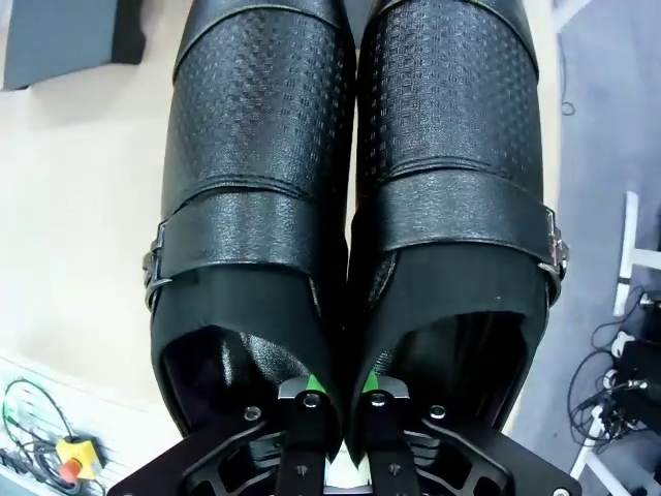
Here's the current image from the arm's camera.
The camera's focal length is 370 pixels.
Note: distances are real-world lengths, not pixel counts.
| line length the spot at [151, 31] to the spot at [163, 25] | 1.8 centimeters |
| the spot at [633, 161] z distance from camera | 110.5 centimeters |
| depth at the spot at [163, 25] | 35.8 centimeters |
